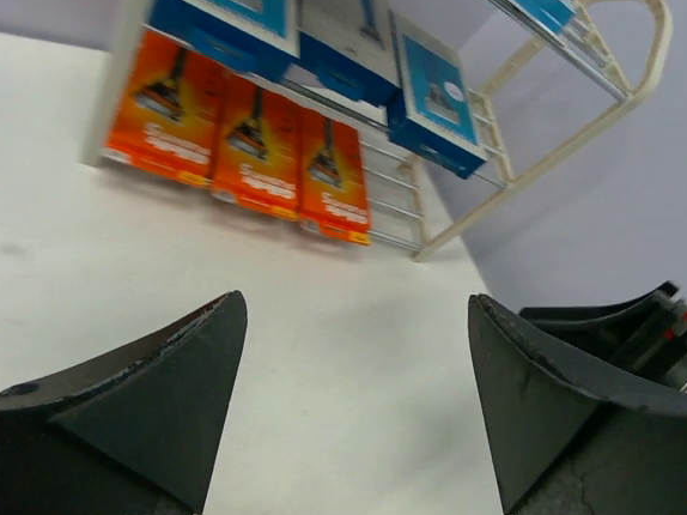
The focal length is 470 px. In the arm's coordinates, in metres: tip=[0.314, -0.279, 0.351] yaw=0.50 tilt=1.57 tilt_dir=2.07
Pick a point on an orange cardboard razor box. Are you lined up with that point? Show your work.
Orange cardboard razor box: at (333, 208)
Where the gripper would land if lowered vertically: (119, 487)
Error right in the image ≈ 0.129 m
Error up in the image ≈ 0.319 m
Image right, in the arm's axes = (cos(yaw), sin(yaw)) = (cos(0.50), sin(0.50)) = (0.878, 0.479)
Image up, in the arm's axes = (-sin(yaw), cos(yaw)) = (-0.479, 0.878)
Move = error right * image right + error up * image up = 0.129 * (0.878, 0.479) + 0.319 * (-0.479, 0.878) = (-0.040, 0.342) m
Target = tip + move = (0.314, -0.279) + (-0.040, 0.342) = (0.274, 0.063) m
Distance to move = sqrt((-0.040)^2 + 0.342^2) = 0.344 m
Lined up (within 0.02 m)? 0.344 >= 0.02, so no
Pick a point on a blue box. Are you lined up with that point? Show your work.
Blue box: at (231, 2)
Where the gripper would land if lowered vertically: (119, 487)
Error right in the image ≈ -0.070 m, after correcting for the viewing angle (in raw pixels, the point is right of the landing spot)
Error up in the image ≈ 0.304 m
Image right, in the arm's axes = (cos(yaw), sin(yaw)) = (cos(0.50), sin(0.50)) = (0.878, 0.479)
Image up, in the arm's axes = (-sin(yaw), cos(yaw)) = (-0.479, 0.878)
Move = error right * image right + error up * image up = -0.070 * (0.878, 0.479) + 0.304 * (-0.479, 0.878) = (-0.207, 0.233) m
Target = tip + move = (0.314, -0.279) + (-0.207, 0.233) = (0.107, -0.046) m
Distance to move = sqrt((-0.207)^2 + 0.233^2) = 0.312 m
Lined up (within 0.02 m)? 0.312 >= 0.02, so no
